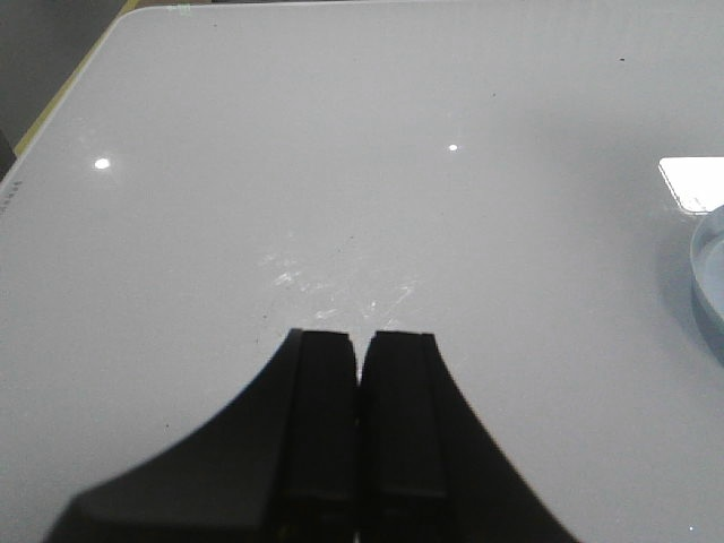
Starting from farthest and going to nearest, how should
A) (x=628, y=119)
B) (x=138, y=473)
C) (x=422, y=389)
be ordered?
(x=628, y=119) > (x=422, y=389) > (x=138, y=473)

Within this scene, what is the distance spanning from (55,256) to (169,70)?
0.290 meters

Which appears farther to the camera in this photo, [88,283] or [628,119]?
[628,119]

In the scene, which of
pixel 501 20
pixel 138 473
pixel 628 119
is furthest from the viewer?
pixel 501 20

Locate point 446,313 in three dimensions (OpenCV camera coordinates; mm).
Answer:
(59, 48, 391)

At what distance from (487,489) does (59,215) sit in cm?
50.0

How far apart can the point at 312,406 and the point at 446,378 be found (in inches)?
0.99

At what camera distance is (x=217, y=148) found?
0.540m

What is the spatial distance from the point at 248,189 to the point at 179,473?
17.41 inches

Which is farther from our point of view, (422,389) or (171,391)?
(171,391)

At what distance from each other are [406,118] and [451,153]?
0.072m

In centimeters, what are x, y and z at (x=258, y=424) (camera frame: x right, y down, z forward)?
(-1.5, 2.6, 8.0)

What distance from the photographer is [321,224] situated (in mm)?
460

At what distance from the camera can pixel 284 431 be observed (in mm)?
80

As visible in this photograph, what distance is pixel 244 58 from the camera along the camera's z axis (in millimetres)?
660

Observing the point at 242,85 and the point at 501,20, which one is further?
the point at 501,20

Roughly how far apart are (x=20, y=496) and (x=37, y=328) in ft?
0.404

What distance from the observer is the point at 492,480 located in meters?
0.074

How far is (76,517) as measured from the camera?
59 millimetres

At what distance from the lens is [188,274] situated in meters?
0.430

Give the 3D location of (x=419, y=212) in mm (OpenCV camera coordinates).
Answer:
(47, -29, 464)

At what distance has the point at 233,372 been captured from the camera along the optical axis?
0.367 meters

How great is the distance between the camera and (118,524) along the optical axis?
0.059 m
